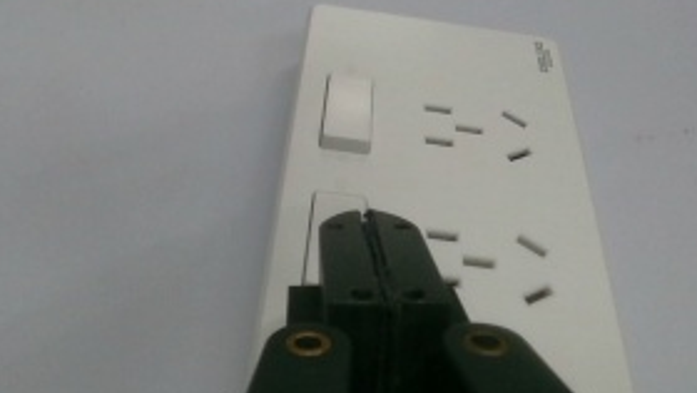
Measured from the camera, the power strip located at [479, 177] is 15.1 centimetres away.
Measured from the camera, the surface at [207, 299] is 14.4 centimetres away.
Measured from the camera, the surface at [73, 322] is 13.5 centimetres away.
